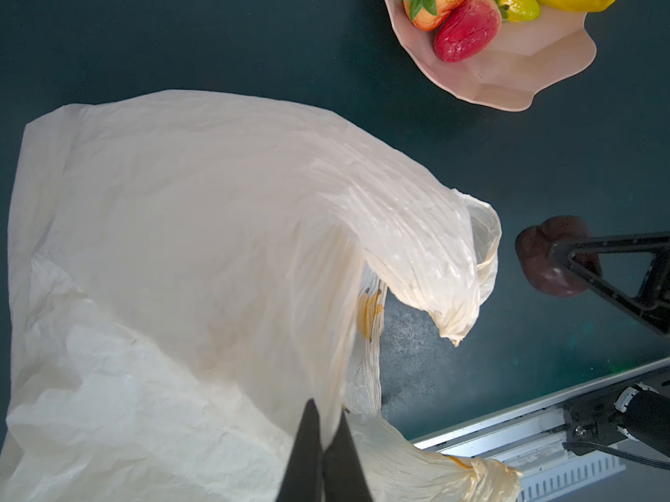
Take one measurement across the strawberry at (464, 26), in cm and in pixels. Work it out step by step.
True size ≈ 4.6 cm
Opposite edges: (451, 13), (485, 47)
Size in pixels = √((485 - 451)² + (47 - 13)²) = 48 px
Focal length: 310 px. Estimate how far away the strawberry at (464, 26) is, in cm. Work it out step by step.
Depth = focal length × true size / size in pixels = 310 × 4.6 / 48 = 29.7 cm
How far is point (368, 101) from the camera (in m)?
0.335
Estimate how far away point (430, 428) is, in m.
0.374
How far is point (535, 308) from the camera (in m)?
0.383
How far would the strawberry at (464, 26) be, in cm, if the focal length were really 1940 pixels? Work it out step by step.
Depth = focal length × true size / size in pixels = 1940 × 4.6 / 48 = 185.9 cm
